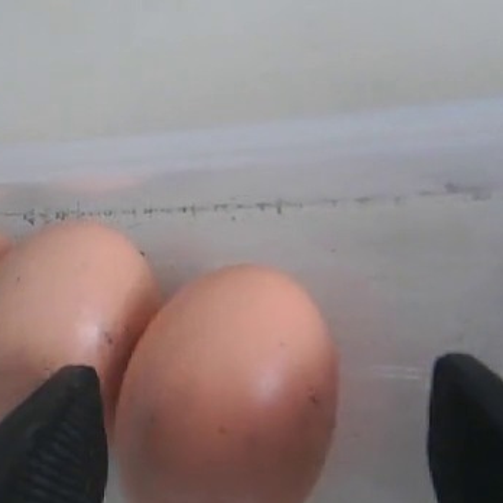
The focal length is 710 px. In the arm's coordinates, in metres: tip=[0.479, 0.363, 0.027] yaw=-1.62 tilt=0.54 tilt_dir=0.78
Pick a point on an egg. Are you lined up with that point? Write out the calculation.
Egg: at (226, 409)
Where the gripper would land: (263, 415)
Offset right in the image ≈ -0.006 m
Offset up in the image ≈ 0.001 m
Image right, in the arm's axes = (cos(yaw), sin(yaw)) = (cos(-1.62), sin(-1.62)) = (-0.049, -0.999)
Image up, in the arm's axes = (-sin(yaw), cos(yaw)) = (0.999, -0.049)
Move = offset right × image right + offset up × image up = -0.006 × (-0.049, -0.999) + 0.001 × (0.999, -0.049) = (0.001, 0.006) m
New position = tip + move = (0.479, 0.363) + (0.001, 0.006) = (0.480, 0.369) m
Length of the move = √(0.001² + 0.006²) = 0.006 m
Lined up (within 0.02 m)? 0.006 < 0.02, so yes
